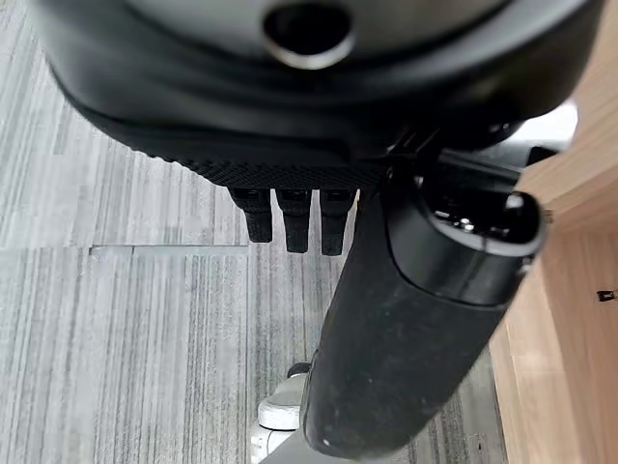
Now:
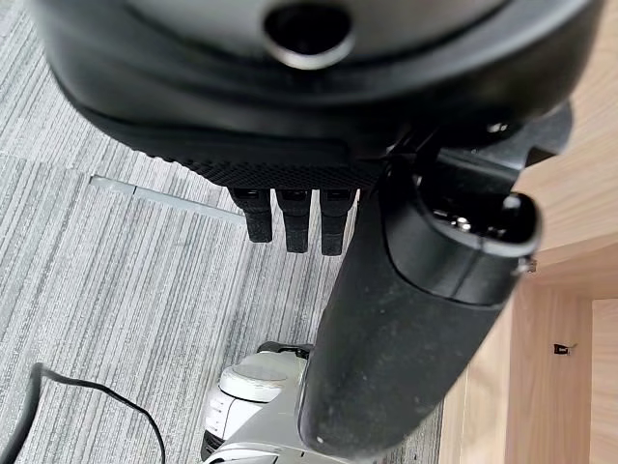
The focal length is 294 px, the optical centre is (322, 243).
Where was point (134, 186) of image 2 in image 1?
[131, 245]
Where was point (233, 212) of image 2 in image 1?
[230, 244]
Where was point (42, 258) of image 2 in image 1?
[63, 337]
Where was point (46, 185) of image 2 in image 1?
[51, 267]
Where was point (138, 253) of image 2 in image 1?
[150, 309]
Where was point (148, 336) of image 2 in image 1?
[178, 387]
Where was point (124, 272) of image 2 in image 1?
[141, 330]
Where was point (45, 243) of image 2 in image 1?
[63, 321]
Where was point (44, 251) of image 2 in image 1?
[64, 330]
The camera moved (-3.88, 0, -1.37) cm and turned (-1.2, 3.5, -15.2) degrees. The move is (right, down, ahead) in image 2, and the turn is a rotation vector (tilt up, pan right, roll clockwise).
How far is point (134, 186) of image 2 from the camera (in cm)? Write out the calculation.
In image 1: (131, 245)
Lens distortion: small
Corrected for the turn = (131, 245) rotated by (1.2, -3.5, 15.2) degrees = (112, 184)
Parallax in x = 112 − 134 = -22 px
Pixels from centre = 112 − 322 = -210 px
Depth = (focal length × move right − pixels from centre × move ahead) / parallax = (294 × (-3.88) − (-210) × (-1.37)) / (-22) = (-1140.72 − 287.7) / (-22) = -1428.42 / (-22) = 64.9 cm
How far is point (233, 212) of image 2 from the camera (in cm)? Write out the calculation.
In image 1: (230, 244)
Lens distortion: small
Corrected for the turn = (230, 244) rotated by (1.2, -3.5, 15.2) degrees = (214, 211)
Parallax in x = 214 − 233 = -19 px
Pixels from centre = 214 − 322 = -108 px
Depth = (focal length × move right − pixels from centre × move ahead) / parallax = (294 × (-3.88) − (-108) × (-1.37)) / (-19) = (-1140.72 − 147.96) / (-19) = -1288.68 / (-19) = 67.8 cm
